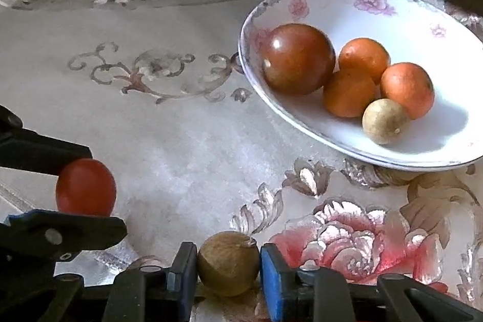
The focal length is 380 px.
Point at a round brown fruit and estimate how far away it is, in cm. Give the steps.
Pixel: (227, 262)
Edge pixels: (228, 230), (228, 297)
Apparent size = 297 − 230 = 67 px
True size ≈ 2.6 cm
Distance = focal length × true size ÷ apparent size = 380 × 2.6 ÷ 67 = 14.7 cm
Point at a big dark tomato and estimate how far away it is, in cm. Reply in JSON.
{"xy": [298, 58], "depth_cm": 19.8}
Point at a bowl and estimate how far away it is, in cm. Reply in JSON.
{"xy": [480, 105], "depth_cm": 21.1}
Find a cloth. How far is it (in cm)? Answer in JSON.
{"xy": [153, 126], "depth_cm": 23.0}
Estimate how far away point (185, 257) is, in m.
0.13
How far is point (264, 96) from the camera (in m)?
0.20
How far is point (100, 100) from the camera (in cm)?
24.3
